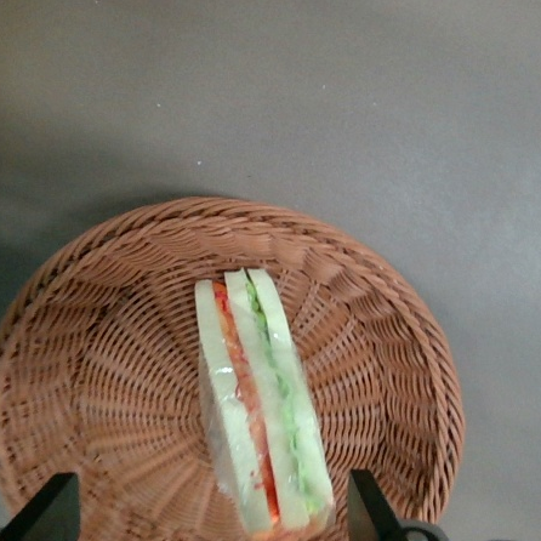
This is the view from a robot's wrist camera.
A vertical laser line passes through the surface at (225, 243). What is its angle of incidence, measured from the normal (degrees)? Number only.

60

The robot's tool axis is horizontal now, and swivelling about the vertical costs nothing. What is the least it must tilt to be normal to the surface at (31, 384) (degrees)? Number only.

30

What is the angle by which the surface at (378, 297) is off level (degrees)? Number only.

61

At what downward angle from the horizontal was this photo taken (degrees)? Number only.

80

